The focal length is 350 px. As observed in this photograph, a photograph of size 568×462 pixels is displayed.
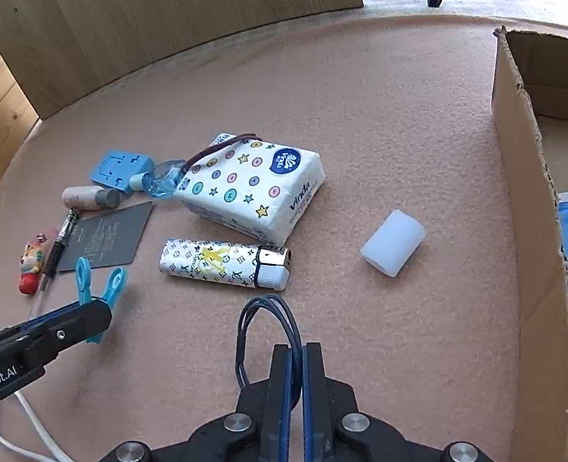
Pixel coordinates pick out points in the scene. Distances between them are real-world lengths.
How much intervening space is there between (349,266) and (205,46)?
35.1cm

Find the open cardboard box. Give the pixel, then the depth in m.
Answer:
(526,223), 0.126 m

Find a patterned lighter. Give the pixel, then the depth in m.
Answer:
(224, 264), 0.184 m

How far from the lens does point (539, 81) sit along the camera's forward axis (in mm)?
160

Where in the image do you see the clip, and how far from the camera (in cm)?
(84, 280), 17.3 cm

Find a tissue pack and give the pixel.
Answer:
(257, 189)

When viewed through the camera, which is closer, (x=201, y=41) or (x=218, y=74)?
(x=218, y=74)

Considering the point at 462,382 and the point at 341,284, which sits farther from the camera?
the point at 341,284

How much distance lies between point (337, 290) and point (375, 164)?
8.2 centimetres

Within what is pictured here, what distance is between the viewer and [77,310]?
165mm

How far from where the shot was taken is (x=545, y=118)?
17.5 centimetres

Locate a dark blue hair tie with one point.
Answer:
(263, 318)

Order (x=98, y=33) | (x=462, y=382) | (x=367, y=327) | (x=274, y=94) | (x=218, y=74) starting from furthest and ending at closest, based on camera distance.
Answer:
(x=98, y=33) → (x=218, y=74) → (x=274, y=94) → (x=367, y=327) → (x=462, y=382)

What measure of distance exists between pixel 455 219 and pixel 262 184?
103mm

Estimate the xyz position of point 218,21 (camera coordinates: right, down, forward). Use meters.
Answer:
(-0.081, -0.259, 0.365)

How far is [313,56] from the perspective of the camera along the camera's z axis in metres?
0.286

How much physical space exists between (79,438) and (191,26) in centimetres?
44.0

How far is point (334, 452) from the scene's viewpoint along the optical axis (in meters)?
0.066

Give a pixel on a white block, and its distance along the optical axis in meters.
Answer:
(392, 242), 0.160 meters

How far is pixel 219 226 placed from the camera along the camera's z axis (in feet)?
0.701

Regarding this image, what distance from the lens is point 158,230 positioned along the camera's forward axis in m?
0.231

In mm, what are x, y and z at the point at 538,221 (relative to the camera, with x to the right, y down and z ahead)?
(98, -6, 108)

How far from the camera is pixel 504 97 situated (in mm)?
151
